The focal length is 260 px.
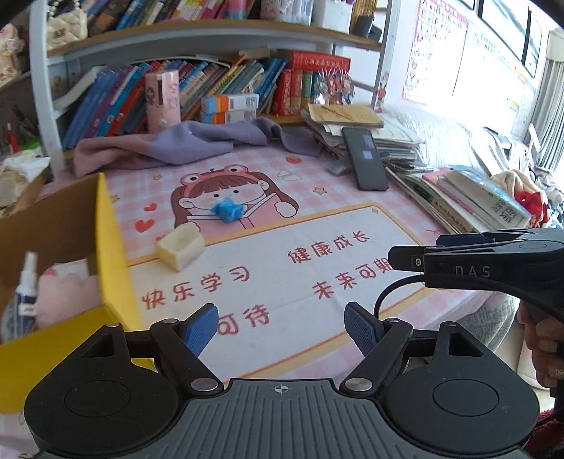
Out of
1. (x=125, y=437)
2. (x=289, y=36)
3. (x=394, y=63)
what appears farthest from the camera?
(x=394, y=63)

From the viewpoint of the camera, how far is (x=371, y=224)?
1.416 ft

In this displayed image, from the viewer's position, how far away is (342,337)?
0.895 ft

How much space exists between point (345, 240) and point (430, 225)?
202mm

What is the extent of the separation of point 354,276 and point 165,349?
29.8cm

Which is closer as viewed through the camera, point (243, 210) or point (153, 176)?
point (243, 210)

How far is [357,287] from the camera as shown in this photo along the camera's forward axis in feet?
1.07

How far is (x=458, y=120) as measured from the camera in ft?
3.96

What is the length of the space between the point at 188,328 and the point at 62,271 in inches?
10.36

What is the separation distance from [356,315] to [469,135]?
165.5 cm

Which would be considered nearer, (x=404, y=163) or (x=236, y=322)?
(x=236, y=322)

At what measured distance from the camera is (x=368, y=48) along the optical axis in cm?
63.7

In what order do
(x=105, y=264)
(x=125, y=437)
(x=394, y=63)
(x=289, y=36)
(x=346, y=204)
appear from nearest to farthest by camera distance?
1. (x=125, y=437)
2. (x=105, y=264)
3. (x=346, y=204)
4. (x=289, y=36)
5. (x=394, y=63)

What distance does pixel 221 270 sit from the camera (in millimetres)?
327

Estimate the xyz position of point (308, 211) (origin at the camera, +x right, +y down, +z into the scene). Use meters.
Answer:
(0.043, -0.055, 0.440)

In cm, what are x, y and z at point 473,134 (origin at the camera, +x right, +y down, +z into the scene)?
(117.7, -67.8, 120.9)

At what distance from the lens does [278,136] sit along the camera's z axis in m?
0.64

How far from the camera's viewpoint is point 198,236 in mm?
330

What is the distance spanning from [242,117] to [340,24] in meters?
0.39

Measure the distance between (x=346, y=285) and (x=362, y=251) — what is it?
0.07 meters

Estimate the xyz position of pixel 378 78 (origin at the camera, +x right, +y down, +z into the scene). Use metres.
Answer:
(0.300, -0.519, 0.667)

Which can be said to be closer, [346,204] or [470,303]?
[470,303]

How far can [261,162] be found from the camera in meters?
0.56
